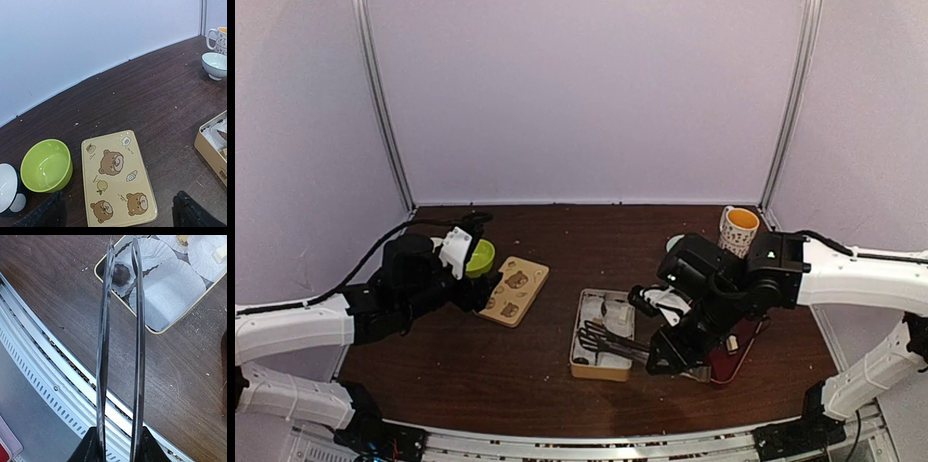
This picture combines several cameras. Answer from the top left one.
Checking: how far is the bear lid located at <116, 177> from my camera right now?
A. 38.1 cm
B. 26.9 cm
B.
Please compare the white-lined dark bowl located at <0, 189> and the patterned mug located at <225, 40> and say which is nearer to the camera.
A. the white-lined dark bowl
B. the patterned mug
A.
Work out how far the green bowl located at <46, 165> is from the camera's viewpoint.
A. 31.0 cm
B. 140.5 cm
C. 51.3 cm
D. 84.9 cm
A.
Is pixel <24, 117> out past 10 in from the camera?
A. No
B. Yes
B.
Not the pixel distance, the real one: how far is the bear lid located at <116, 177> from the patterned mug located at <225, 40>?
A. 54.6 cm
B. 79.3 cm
A.
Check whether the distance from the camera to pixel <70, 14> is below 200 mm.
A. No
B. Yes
A.
